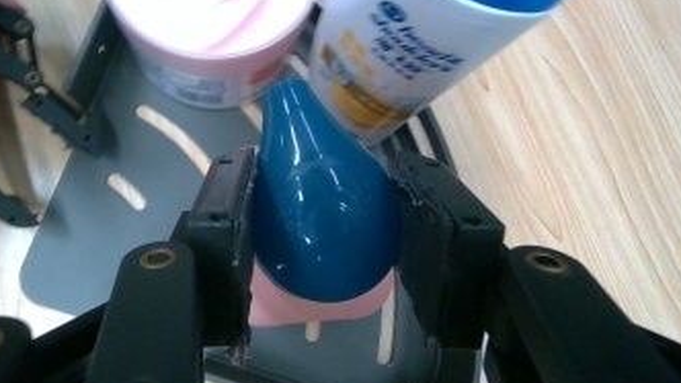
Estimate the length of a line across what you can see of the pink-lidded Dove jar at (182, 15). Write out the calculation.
True span ~ 8.1 cm
Endpoints: (113, 15), (308, 15)
Span in the image = 308 - 113 = 195 px
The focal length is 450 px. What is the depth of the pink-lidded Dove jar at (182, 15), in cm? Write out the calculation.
Depth = focal length * true span / span in the image = 450 * 8.1 / 195 = 18.7 cm
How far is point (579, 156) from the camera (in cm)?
27.2
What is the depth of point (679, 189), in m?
0.28
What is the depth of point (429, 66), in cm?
14.8
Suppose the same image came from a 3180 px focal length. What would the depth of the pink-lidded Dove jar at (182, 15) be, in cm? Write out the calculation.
Depth = focal length * true span / span in the image = 3180 * 8.1 / 195 = 132.1 cm
